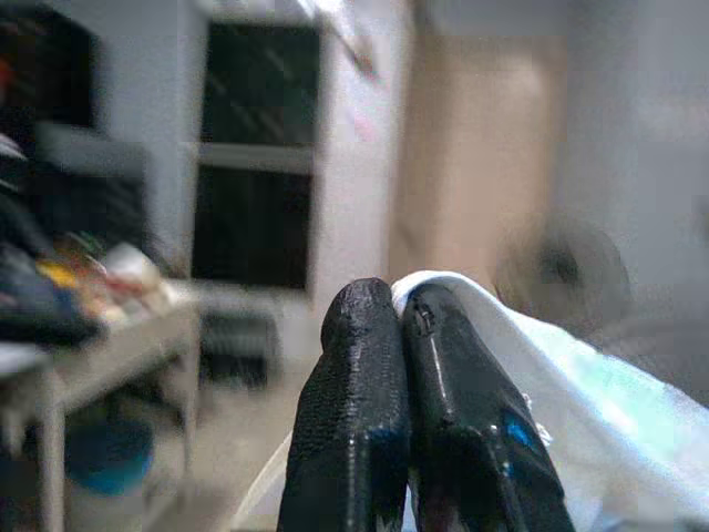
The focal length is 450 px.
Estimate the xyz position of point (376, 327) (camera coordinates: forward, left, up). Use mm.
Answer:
(72, -3, -10)

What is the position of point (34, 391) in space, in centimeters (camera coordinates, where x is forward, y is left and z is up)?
(83.6, 60.5, -23.6)

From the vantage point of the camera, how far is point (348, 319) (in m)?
0.074

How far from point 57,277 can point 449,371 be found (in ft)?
3.383

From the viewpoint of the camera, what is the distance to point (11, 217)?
0.898 meters

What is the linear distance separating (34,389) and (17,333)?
111 mm

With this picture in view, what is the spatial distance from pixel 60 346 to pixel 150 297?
32.2 centimetres

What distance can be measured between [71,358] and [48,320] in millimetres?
87

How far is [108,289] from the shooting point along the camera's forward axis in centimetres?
111.6

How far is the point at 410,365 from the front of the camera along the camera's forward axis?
69mm

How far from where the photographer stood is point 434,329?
73 millimetres

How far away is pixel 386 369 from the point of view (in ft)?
0.209

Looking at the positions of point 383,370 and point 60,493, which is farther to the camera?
point 60,493

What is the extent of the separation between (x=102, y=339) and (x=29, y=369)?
127 mm

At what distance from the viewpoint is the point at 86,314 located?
37.37 inches

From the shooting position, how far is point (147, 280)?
1.138 meters

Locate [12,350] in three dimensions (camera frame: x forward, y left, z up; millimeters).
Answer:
(811, 627, -154)

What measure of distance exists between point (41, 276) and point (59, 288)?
0.039 m

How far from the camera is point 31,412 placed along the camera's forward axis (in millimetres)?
845
